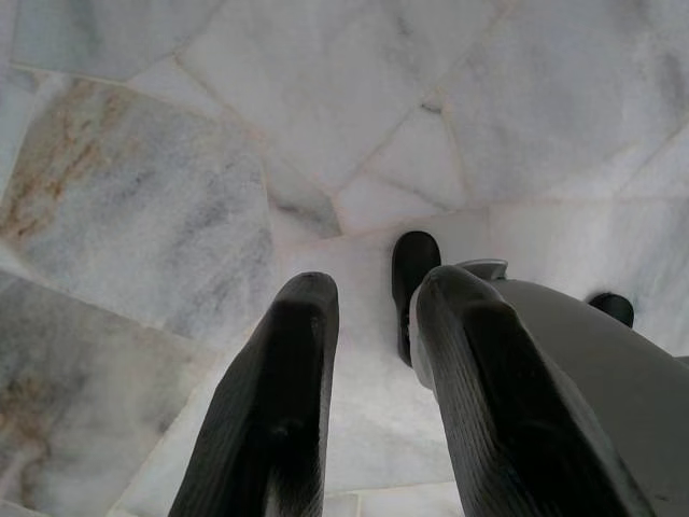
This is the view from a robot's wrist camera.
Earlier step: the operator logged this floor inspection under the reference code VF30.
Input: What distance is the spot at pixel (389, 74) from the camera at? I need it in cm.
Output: It's roughly 65.0 cm from the lens.
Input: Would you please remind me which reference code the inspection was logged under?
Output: Reference code VF30
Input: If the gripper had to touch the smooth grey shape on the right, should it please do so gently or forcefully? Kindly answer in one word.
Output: Gently
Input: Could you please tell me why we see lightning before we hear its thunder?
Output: Light travels through air much faster than sound does.
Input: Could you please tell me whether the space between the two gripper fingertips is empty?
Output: Yes, nothing is held between the fingertips.
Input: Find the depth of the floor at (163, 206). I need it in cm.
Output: 66.0 cm from the camera.
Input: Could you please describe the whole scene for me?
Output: The camera looks down past two dark, ridged gripper fingers at a floor of irregular, pale stone slabs with grey veins and some brown staining. On the right there is a smooth grey shape, with dark rounded objects on the floor beside it.
